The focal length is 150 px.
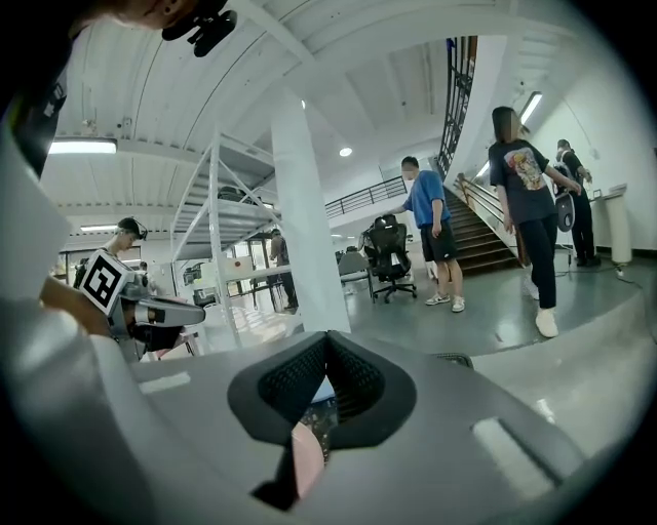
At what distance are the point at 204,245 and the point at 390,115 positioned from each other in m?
6.721

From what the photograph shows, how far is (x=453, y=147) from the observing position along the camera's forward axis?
10.008ft

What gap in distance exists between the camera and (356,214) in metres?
6.341

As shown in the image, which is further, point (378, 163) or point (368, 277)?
point (378, 163)

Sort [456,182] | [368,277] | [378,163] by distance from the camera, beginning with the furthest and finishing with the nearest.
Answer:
[378,163]
[456,182]
[368,277]

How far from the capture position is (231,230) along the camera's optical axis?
121.2cm

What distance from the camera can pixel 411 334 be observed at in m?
1.102

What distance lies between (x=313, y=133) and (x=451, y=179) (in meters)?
4.863

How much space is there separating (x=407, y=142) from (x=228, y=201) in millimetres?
6789

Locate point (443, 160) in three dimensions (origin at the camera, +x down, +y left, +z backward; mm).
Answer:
(-3193, -3836, -4074)

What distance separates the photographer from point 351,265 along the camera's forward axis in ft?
6.657

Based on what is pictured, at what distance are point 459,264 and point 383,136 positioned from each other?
577.9 centimetres

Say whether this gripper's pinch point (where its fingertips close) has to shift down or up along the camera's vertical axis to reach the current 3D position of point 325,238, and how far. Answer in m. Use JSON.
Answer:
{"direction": "up", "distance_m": 0.162}

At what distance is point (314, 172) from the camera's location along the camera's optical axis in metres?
1.081

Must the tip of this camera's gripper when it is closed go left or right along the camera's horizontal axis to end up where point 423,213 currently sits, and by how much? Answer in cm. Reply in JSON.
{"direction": "right", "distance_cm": 92.0}

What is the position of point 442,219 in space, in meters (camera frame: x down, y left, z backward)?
(-0.335, -1.091, -1.299)

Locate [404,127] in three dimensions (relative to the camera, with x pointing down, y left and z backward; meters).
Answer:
(-4.949, -2.883, -4.678)

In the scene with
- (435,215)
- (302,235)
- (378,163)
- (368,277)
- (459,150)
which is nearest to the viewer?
(302,235)

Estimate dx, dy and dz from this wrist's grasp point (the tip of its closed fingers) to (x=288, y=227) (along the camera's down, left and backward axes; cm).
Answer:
(-22.8, 26.3, -86.0)

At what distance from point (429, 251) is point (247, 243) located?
622.3 centimetres

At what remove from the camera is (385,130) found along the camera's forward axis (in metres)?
5.050

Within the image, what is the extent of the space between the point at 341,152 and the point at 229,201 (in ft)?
19.667

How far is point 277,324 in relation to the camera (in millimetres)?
1028

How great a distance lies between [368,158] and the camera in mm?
5970

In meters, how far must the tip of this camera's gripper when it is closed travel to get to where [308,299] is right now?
0.867

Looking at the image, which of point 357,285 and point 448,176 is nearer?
point 357,285
